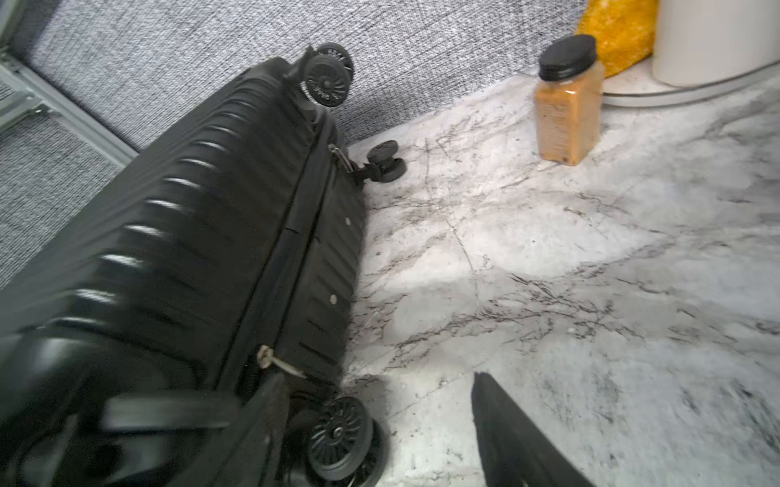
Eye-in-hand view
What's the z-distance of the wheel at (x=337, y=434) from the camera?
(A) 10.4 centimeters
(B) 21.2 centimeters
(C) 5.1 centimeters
B
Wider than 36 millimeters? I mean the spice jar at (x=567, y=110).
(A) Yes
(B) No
A
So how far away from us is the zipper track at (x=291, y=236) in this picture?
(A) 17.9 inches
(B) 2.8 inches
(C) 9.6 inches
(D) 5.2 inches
C
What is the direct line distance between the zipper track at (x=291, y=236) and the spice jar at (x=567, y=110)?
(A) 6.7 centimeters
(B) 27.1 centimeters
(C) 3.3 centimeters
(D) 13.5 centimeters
B
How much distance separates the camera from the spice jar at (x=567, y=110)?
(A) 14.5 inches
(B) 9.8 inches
B
